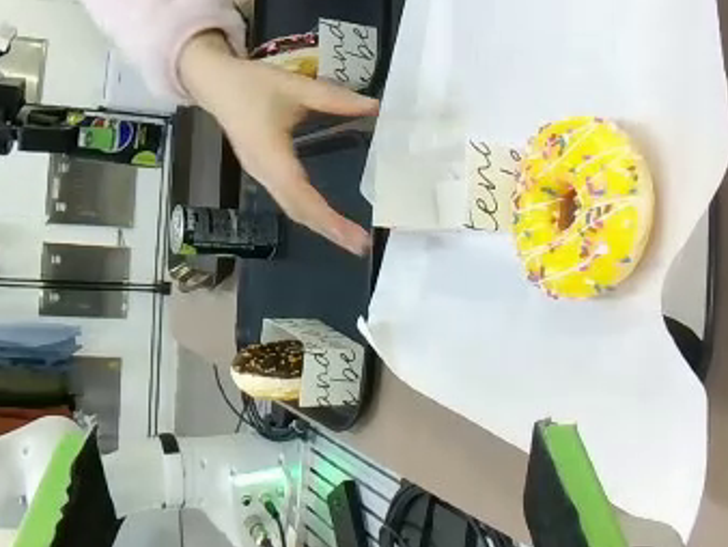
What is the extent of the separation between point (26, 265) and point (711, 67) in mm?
4297

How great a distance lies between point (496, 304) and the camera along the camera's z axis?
1.442 ft

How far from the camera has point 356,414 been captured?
62.5cm

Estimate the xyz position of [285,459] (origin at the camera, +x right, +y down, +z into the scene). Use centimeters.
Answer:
(-11.2, 27.6, 113.3)

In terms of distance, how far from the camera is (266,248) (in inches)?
29.14

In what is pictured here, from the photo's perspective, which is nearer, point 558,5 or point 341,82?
point 558,5

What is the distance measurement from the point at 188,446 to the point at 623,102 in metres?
0.943

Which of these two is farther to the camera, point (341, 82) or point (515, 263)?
point (341, 82)

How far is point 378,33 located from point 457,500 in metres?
0.337

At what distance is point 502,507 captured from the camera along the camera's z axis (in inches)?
19.13

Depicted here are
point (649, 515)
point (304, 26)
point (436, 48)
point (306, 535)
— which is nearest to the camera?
point (649, 515)

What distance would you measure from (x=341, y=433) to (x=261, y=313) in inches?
6.31

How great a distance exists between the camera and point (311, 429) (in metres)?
1.073

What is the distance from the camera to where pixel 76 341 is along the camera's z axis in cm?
432.5

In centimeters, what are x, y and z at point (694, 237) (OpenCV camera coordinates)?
(14.6, -1.4, 32.5)

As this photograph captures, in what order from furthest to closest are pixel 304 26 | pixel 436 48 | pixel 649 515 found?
pixel 304 26
pixel 436 48
pixel 649 515

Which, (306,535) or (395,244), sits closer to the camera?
(395,244)

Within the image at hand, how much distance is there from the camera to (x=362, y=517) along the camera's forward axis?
94.0 centimetres

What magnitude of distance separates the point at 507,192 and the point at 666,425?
0.145 meters

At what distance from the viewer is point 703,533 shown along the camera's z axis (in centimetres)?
33.8

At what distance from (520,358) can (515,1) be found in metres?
0.198

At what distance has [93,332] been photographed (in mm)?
4344

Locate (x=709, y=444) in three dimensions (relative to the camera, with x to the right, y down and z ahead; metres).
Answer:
(0.160, 0.080, 0.335)
